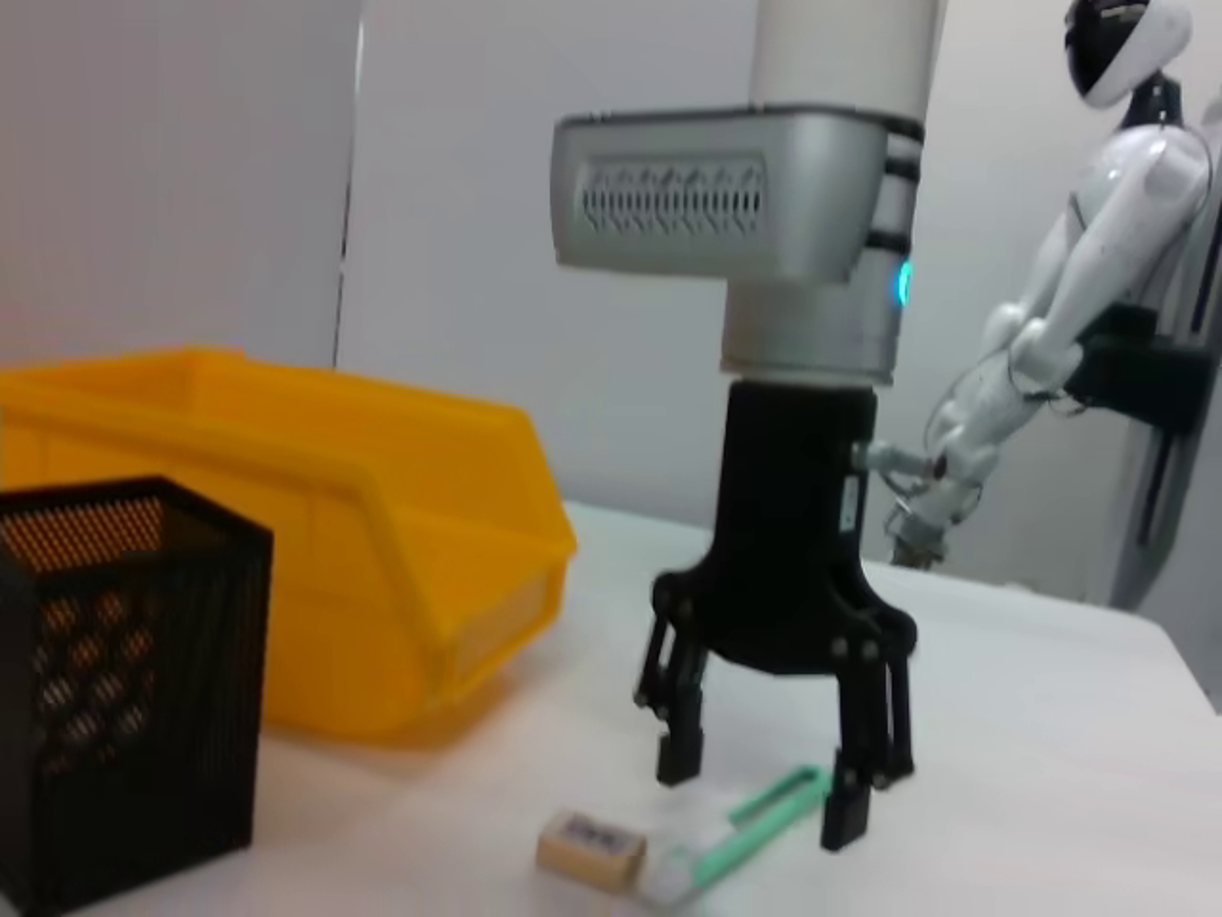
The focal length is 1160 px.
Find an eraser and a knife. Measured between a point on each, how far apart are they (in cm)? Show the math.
Eraser: pixel (589, 849), depth ≈ 38.4 cm
Knife: pixel (736, 837), depth ≈ 40.8 cm
Offset across the image ≈ 5.1 cm
Depth offset = 40.8 − 38.4 = 2.4 cm
Distance = √(offset across the image² + depth offset²) = √(5.1² + 2.4²) = 5.6 cm
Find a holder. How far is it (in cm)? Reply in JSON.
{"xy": [121, 690], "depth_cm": 33.0}
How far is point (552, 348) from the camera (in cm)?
84.9
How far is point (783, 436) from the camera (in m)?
0.344
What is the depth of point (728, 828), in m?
0.432
